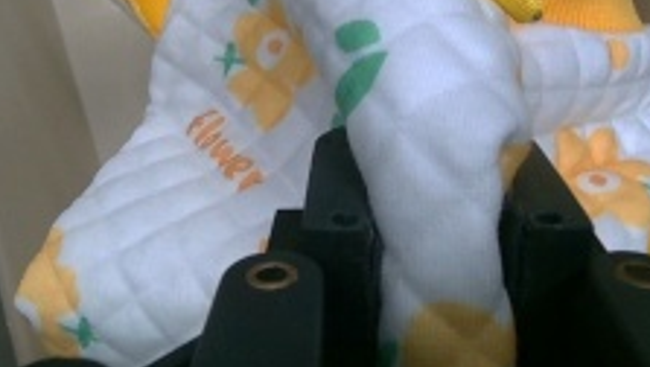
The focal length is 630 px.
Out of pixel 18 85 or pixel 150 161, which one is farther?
pixel 18 85

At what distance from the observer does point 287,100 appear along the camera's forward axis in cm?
13.1

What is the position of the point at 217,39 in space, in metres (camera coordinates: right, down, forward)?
(-0.025, -0.034, 0.149)

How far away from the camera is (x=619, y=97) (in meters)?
0.145

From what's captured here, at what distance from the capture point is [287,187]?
12.5 centimetres

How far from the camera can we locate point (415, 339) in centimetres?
8.0

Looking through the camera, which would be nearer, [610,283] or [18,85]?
[610,283]

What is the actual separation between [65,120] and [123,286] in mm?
134

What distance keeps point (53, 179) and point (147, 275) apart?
0.107 metres

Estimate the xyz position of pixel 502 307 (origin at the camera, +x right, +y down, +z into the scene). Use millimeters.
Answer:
(23, 16, 80)

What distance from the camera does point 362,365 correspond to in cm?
8.3

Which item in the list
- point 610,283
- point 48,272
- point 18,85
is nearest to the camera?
point 610,283

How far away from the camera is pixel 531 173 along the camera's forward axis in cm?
8.8

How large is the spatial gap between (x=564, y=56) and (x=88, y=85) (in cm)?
18.2

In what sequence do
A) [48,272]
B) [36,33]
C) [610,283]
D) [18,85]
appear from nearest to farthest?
[610,283] → [48,272] → [18,85] → [36,33]

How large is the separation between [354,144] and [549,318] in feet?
0.111

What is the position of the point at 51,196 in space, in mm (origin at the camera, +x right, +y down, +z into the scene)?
(-82, 4, 195)

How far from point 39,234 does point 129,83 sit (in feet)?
0.276

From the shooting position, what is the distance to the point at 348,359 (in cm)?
8.3

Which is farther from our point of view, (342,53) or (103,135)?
(103,135)

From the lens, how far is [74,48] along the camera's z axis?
0.819 ft

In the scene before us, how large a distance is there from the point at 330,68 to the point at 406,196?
2.3 cm

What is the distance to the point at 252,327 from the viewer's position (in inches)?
2.53
